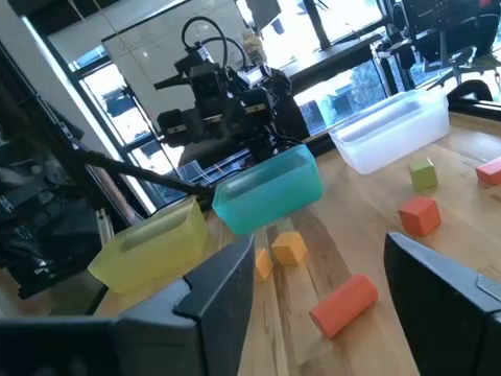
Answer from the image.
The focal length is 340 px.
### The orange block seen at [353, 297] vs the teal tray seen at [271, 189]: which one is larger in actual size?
the teal tray

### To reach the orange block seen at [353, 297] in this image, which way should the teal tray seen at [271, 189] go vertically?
down

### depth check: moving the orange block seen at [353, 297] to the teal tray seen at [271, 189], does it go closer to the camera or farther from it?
farther

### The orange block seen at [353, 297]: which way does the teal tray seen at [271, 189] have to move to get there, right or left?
right

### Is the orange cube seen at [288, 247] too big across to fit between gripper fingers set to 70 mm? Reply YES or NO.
NO

